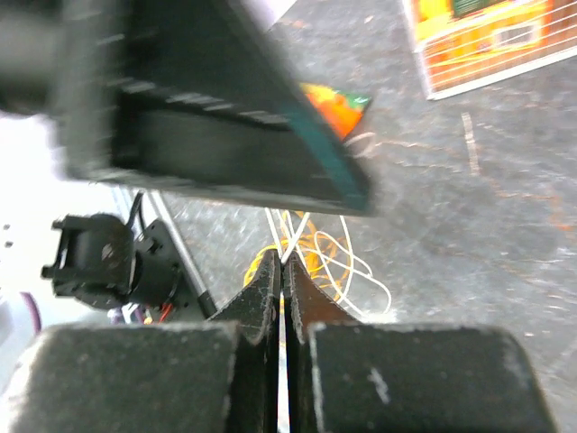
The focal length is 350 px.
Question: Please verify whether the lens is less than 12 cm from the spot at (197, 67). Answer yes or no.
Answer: Yes

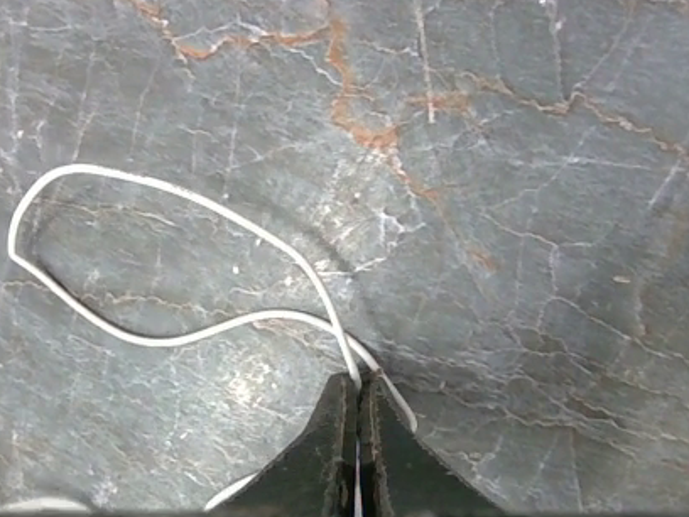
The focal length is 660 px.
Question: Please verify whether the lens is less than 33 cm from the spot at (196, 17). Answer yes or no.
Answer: Yes

